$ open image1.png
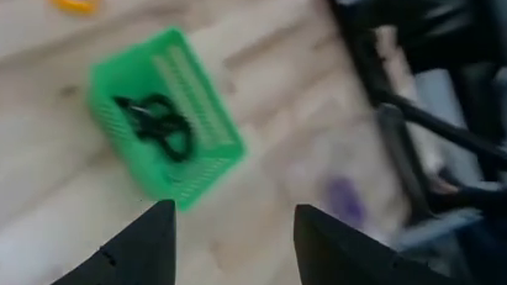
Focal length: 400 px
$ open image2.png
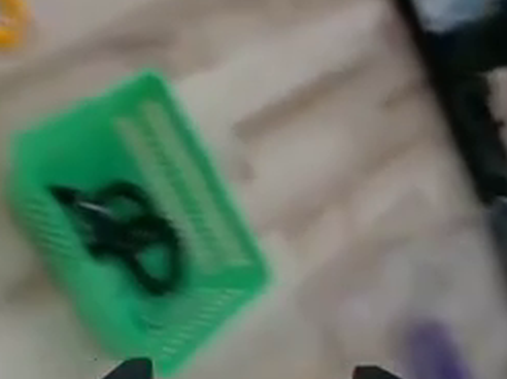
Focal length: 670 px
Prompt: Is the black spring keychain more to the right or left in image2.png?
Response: left

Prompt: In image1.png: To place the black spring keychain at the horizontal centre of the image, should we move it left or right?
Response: right

